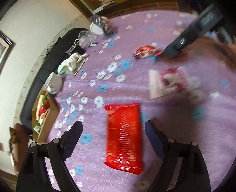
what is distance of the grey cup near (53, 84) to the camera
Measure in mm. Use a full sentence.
From the lens, the grey cup near (53, 84) is about 301 millimeters away.
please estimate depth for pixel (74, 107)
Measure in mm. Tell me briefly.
The range from the camera to pixel (74, 107) is 224 millimeters.
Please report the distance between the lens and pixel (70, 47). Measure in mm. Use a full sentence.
From the look of it, pixel (70, 47) is 1085 millimeters from the camera.
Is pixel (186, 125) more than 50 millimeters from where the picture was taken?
Yes.
